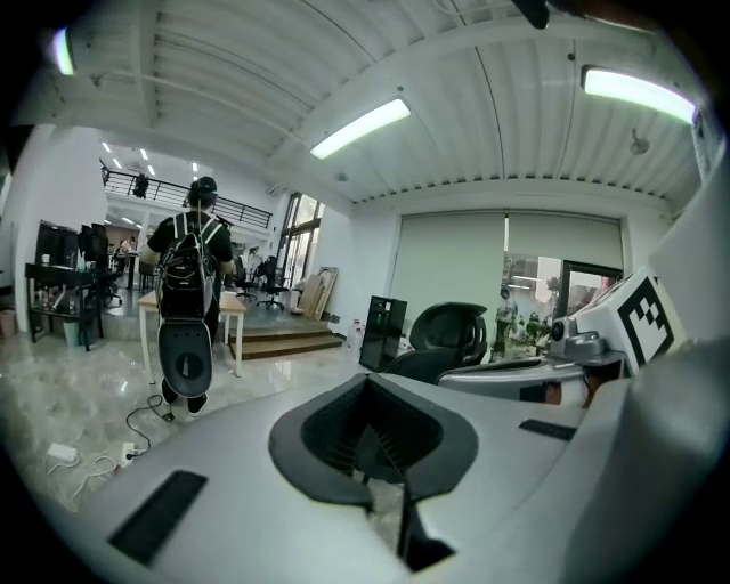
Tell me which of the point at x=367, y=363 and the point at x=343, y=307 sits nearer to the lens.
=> The point at x=367, y=363 is the nearer one.
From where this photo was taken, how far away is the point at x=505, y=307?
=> That's 1.97 m.
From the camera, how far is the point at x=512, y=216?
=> I'd estimate 1.93 m.
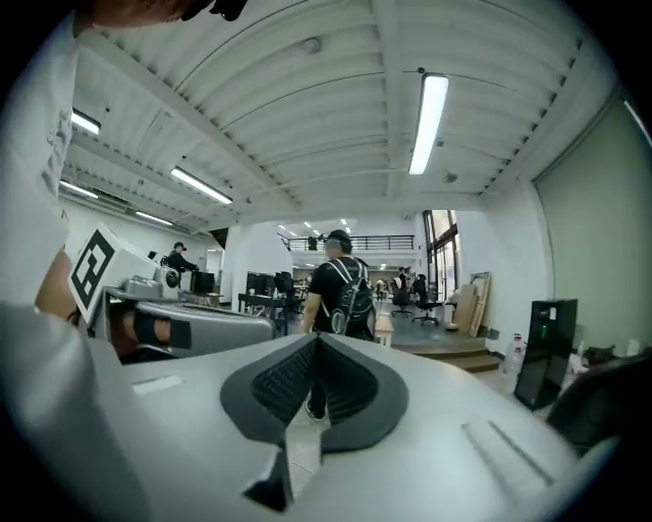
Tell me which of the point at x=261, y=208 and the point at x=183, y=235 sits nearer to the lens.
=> The point at x=261, y=208 is the nearer one.
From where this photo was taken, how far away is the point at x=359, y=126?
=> That's 1.39 m.
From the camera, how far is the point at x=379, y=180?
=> I'd estimate 2.36 m.
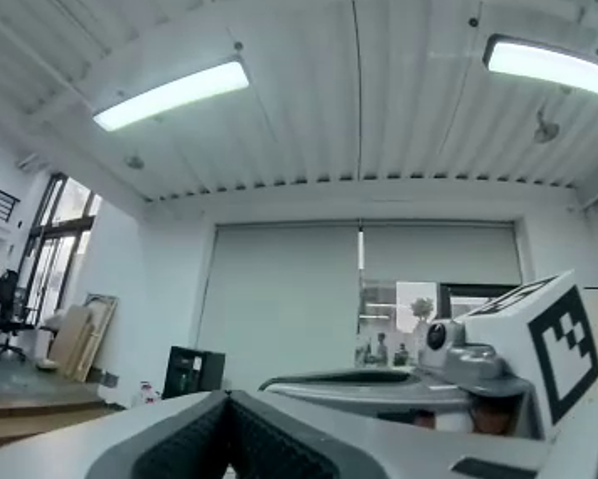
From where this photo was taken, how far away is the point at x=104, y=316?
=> That's 2.63 m.
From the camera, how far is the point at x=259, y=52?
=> I'd estimate 1.51 m.
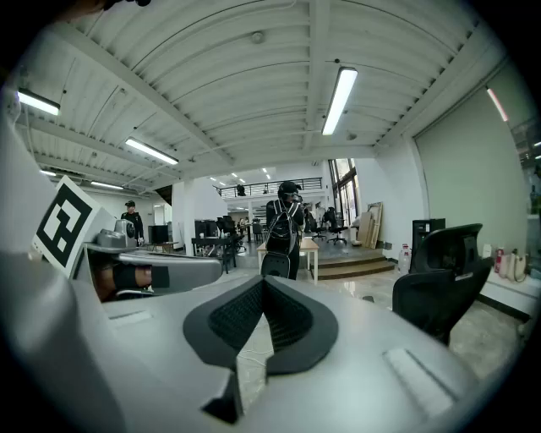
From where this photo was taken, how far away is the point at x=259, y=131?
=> That's 2.20 m.
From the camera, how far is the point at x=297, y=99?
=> I'd estimate 1.46 m.
